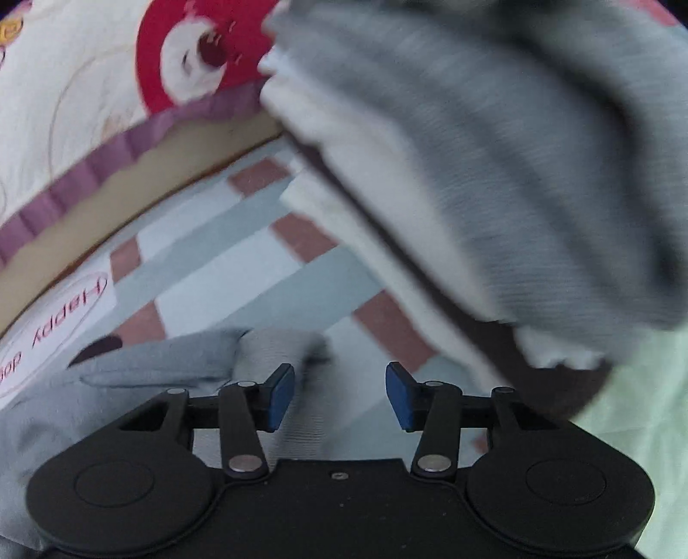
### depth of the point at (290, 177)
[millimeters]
368 millimeters

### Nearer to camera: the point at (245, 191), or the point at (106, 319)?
the point at (106, 319)

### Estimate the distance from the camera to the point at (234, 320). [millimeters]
259 millimeters

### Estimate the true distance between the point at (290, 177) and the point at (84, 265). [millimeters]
326 millimeters

